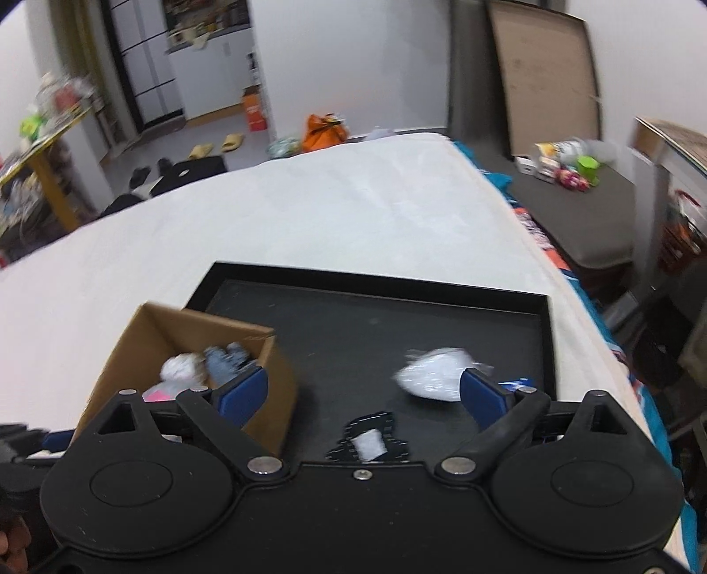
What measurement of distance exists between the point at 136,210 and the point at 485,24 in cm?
87.5

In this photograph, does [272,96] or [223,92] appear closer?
[272,96]

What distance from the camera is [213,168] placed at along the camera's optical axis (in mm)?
1171

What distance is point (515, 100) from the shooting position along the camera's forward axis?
0.583 metres

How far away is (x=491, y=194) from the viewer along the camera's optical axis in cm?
47.3

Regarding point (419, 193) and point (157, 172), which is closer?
point (419, 193)

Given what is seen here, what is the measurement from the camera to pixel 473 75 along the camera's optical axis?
57.8 centimetres

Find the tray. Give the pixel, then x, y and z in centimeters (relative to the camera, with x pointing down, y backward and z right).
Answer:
[354,327], at (3.9, -34.8, -0.7)

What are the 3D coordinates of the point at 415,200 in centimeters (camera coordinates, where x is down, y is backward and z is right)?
(-14.0, -49.0, 8.4)

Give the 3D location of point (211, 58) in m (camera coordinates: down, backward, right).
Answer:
(-1.740, -1.816, -1.114)

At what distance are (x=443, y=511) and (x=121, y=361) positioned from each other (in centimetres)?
30.0

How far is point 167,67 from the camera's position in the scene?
6.702ft

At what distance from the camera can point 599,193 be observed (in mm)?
551

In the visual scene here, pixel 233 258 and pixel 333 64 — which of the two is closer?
pixel 233 258

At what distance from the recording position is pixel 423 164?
1.823 feet

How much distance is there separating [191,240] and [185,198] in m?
0.160

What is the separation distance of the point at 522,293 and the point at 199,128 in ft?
8.627

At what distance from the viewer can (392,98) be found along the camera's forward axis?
1.385 m

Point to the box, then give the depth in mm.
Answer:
(280, 394), 246 mm
